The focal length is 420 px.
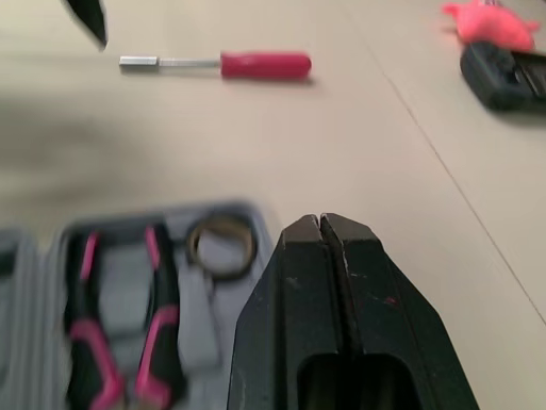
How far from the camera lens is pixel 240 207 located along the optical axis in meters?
0.267

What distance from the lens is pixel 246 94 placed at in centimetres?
36.7

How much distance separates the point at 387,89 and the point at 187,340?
31.8 centimetres

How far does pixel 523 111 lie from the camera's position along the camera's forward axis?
1.420ft

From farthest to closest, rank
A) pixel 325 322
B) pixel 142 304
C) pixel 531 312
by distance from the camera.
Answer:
pixel 531 312
pixel 142 304
pixel 325 322

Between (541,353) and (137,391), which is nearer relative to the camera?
(137,391)

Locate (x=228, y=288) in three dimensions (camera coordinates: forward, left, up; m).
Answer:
(0.240, 0.025, -0.047)

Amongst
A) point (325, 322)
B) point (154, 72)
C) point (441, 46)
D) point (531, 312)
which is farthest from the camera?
point (441, 46)

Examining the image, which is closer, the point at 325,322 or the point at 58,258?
the point at 325,322

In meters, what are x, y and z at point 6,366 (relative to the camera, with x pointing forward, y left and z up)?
(0.192, 0.120, -0.073)

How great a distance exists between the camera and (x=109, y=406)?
0.191 meters

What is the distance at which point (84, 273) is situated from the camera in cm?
22.8

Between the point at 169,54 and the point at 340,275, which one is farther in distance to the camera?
the point at 169,54

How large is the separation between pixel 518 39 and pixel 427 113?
0.203 meters

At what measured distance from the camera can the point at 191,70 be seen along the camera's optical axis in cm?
37.4

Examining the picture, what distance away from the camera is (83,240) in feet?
0.786

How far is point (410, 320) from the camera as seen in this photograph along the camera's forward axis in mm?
63

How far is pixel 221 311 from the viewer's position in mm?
231

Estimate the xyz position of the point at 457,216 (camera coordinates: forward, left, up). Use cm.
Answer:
(32.1, -14.4, -0.9)

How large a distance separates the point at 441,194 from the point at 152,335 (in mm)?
244

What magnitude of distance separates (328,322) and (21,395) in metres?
0.179

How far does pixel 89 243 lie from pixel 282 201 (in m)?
0.127

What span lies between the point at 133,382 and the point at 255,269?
3.42 inches
